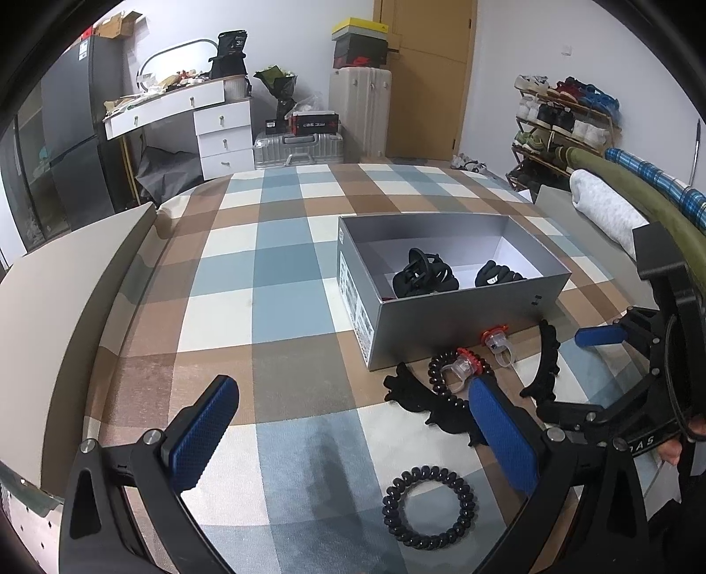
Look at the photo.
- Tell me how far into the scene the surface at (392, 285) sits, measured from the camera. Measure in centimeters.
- Roughly 24.0 cm.
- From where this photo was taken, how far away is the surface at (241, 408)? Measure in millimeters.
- About 153 mm.
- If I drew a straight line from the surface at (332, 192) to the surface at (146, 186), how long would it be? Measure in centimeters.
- My estimate is 162.1 cm.
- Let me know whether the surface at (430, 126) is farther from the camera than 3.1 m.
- No.
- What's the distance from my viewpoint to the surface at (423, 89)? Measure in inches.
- It's 64.7 in away.
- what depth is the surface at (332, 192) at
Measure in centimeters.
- About 39.6 cm from the camera.
